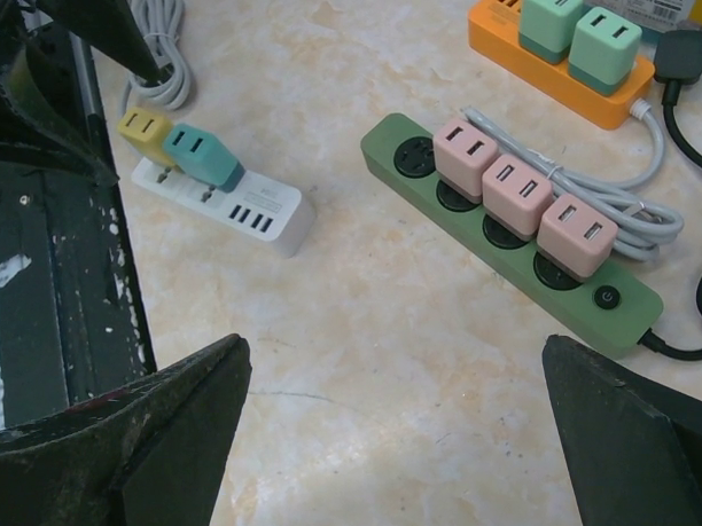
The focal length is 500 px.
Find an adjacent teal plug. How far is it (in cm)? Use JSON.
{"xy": [606, 45], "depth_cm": 33.0}
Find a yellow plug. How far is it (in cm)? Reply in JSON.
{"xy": [146, 126], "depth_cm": 37.0}
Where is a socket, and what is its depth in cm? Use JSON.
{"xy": [613, 327], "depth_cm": 30.7}
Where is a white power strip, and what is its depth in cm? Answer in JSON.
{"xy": [264, 209], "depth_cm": 37.9}
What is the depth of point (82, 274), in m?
0.421
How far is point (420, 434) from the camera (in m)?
0.330
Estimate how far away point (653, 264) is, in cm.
34.6
